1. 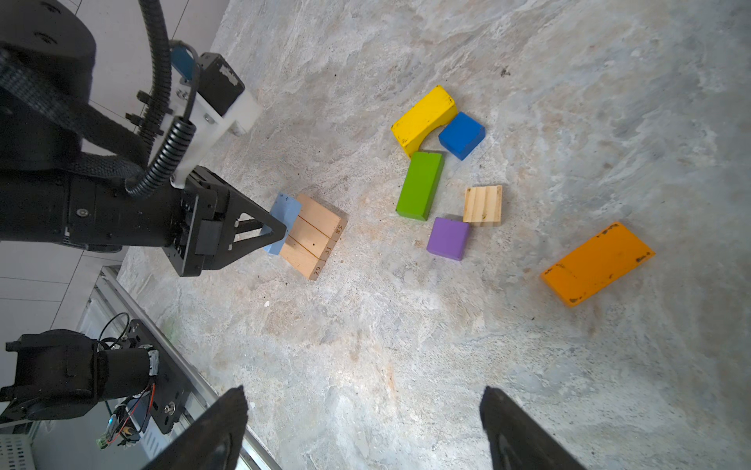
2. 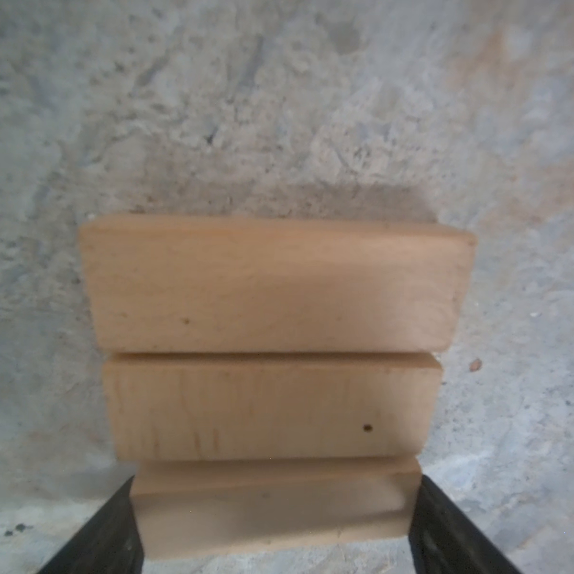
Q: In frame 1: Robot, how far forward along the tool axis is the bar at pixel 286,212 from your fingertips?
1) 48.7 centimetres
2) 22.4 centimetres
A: 2)
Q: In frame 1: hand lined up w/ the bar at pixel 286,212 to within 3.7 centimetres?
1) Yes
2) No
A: 2)
